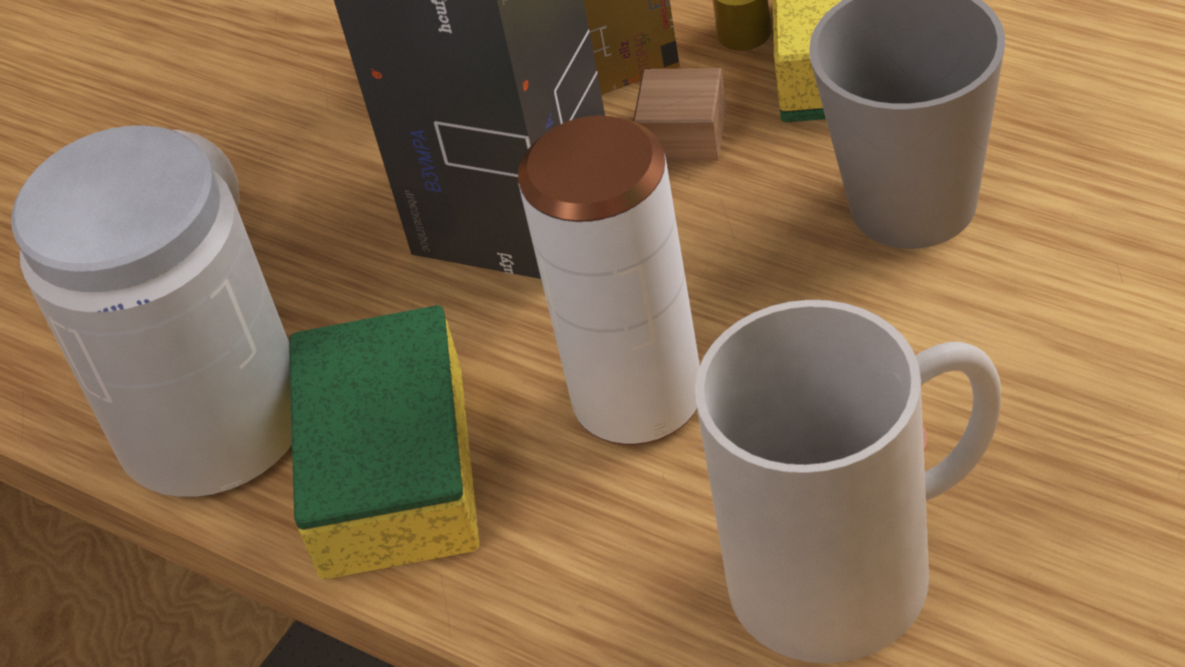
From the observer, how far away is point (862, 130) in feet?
2.640

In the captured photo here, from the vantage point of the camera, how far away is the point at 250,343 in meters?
0.783

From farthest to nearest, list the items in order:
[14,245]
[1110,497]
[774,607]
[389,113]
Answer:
[14,245] > [389,113] > [1110,497] > [774,607]

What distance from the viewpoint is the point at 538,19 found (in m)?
0.799

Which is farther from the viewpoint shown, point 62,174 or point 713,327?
point 713,327

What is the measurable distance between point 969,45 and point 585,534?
254mm

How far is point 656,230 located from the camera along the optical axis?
730mm

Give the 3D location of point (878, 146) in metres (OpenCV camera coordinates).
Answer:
(0.113, -0.074, 0.808)

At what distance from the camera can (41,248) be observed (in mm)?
734

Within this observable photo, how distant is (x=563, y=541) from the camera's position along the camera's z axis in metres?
0.784

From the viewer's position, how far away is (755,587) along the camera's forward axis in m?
0.713

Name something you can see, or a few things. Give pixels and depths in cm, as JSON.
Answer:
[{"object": "cap", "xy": [742, 23], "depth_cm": 94.5}, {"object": "cup", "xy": [909, 146], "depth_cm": 80.4}]

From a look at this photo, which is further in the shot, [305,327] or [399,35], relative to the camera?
[305,327]

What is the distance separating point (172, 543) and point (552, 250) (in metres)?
0.215

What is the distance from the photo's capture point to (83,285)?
732 millimetres

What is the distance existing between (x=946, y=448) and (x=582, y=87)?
0.214 meters

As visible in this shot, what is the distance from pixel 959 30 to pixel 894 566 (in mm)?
248

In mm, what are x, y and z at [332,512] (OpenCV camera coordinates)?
(-96, 66, 760)
